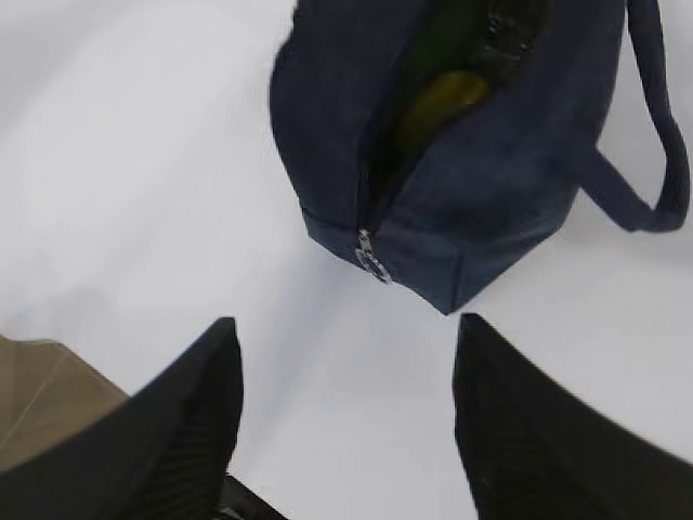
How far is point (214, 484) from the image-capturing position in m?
0.101

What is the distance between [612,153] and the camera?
392 mm

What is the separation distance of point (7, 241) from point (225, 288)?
0.251 metres

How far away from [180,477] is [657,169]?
0.393 m

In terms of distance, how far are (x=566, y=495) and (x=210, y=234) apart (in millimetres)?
425

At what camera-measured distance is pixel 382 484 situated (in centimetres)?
34.3

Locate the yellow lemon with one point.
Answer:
(443, 100)

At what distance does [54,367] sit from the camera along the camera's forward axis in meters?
0.453

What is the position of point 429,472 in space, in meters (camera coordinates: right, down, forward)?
(0.051, 0.147, 0.338)

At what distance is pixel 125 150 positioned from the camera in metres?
0.528

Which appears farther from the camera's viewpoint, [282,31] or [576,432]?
[282,31]

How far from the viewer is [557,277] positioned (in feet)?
1.201

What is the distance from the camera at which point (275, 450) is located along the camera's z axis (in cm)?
37.1

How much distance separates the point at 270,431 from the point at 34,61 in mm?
529

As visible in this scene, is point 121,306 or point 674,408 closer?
point 674,408

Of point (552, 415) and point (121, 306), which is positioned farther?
point (121, 306)

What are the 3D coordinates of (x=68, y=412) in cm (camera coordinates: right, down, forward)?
(-22.6, 13.9, 43.4)

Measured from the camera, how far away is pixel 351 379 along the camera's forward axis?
0.376 meters
